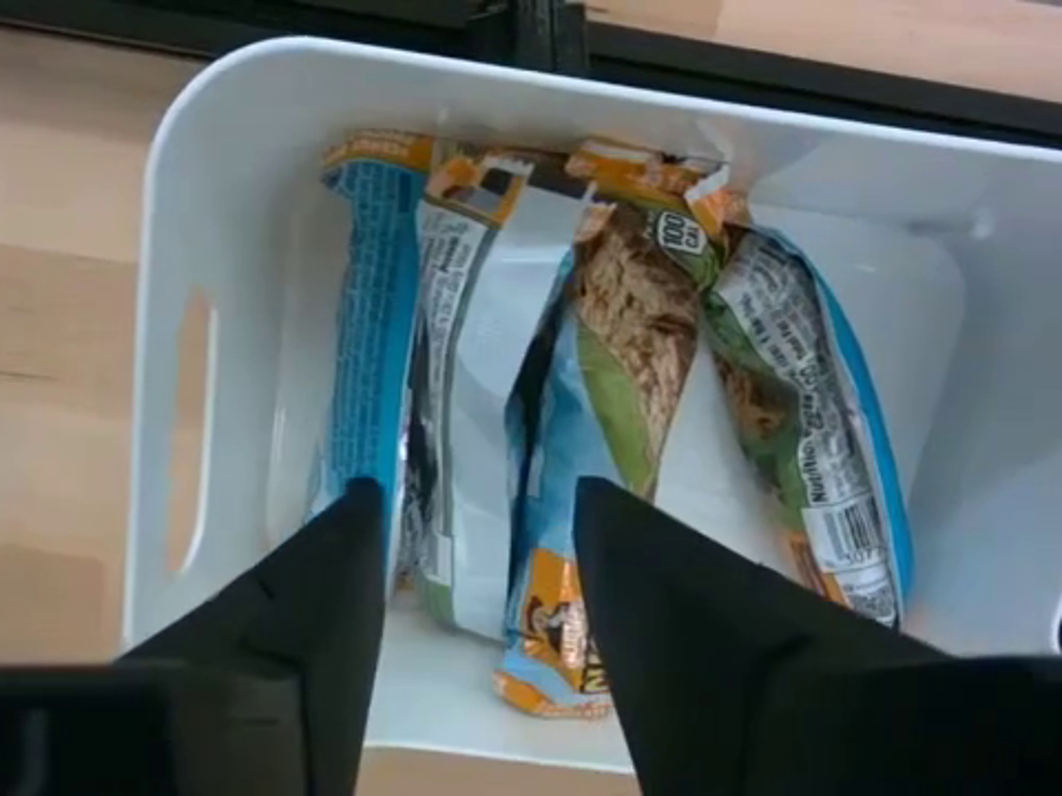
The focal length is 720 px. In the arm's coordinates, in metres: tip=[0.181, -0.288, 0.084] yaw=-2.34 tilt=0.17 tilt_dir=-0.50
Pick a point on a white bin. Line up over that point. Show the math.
White bin: at (202, 180)
Going straight down, the gripper lands at: (487, 447)
Gap right in the image ~ -0.049 m
Gap up in the image ~ 0.050 m
Image right, in the arm's axes = (cos(yaw), sin(yaw)) = (cos(-2.34), sin(-2.34)) = (-0.696, -0.718)
Image up, in the arm's axes = (-sin(yaw), cos(yaw)) = (0.718, -0.696)
Move = gap right * image right + gap up * image up = -0.049 * (-0.696, -0.718) + 0.050 * (0.718, -0.696) = (0.070, 0.000) m
Goal = tip + move = (0.181, -0.288) + (0.070, 0.000) = (0.251, -0.288) m
Length of the move = sqrt(0.070**2 + 0.000**2) = 0.070 m
Lined up before moving (within 0.02 m)? 0.070 >= 0.02, so no
